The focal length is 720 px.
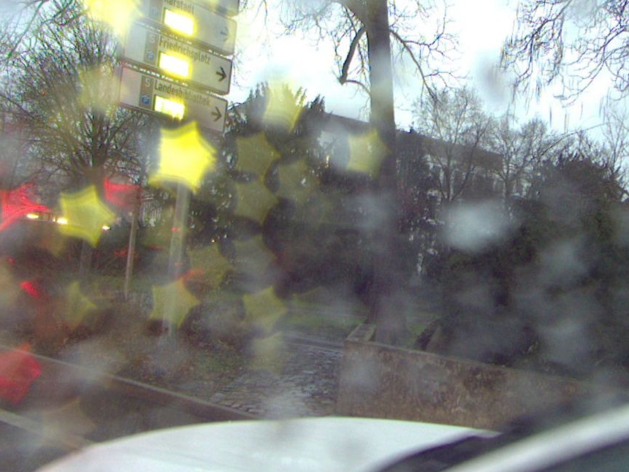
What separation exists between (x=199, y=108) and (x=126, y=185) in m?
29.4

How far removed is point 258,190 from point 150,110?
74.3 feet

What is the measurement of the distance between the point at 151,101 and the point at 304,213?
2225 cm

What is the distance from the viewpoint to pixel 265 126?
3280 centimetres

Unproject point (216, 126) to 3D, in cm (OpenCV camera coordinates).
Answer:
(-140, -152, 1074)

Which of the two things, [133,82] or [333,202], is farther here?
[333,202]

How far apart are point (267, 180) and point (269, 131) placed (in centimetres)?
205

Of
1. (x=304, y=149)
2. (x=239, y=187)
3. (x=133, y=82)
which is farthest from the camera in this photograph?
(x=304, y=149)

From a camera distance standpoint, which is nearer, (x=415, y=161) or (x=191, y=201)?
(x=191, y=201)

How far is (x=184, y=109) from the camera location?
33.5 feet

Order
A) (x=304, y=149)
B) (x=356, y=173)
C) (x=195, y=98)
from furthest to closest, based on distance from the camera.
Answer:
(x=356, y=173) > (x=304, y=149) > (x=195, y=98)

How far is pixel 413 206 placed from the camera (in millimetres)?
39461

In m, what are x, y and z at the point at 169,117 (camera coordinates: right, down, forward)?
(-1.95, -1.55, 10.13)

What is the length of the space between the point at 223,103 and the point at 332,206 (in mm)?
24440

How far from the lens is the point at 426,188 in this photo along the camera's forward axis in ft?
137

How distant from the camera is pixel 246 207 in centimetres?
3144

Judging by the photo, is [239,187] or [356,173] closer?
[239,187]

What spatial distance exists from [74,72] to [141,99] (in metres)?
0.87

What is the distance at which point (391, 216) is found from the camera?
1839 centimetres

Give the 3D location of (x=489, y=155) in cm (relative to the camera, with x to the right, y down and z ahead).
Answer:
(1080, -474, 4413)

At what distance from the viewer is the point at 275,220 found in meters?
28.6

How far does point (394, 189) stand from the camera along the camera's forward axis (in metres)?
18.4

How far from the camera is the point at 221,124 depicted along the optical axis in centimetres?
1078
